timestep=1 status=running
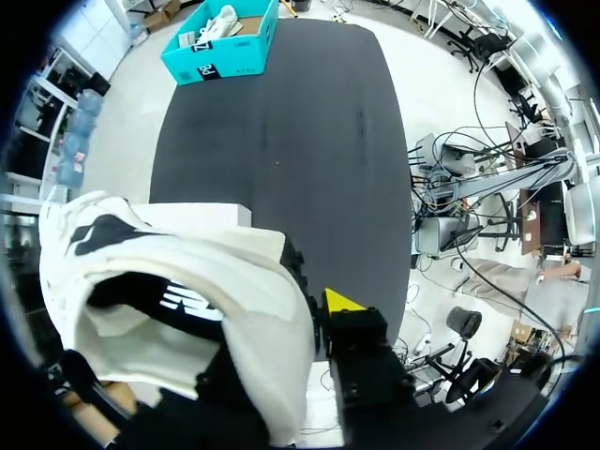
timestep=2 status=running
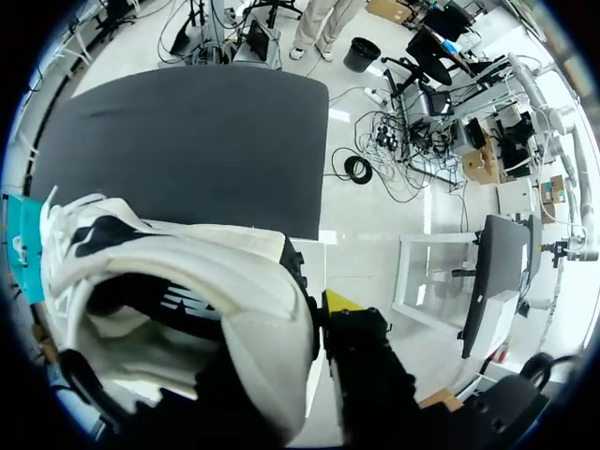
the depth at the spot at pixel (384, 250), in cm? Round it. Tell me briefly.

Roughly 128 cm from the viewpoint.

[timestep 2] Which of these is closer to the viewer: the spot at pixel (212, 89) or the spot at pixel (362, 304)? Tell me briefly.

The spot at pixel (212, 89) is closer.

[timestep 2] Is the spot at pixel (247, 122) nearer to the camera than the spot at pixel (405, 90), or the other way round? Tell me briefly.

It's the spot at pixel (247, 122).

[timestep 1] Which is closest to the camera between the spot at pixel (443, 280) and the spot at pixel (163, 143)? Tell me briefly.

the spot at pixel (163, 143)

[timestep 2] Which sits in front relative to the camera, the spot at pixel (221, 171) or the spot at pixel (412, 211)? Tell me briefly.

The spot at pixel (221, 171) is closest.

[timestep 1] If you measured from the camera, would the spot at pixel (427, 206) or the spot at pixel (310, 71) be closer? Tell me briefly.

the spot at pixel (310, 71)

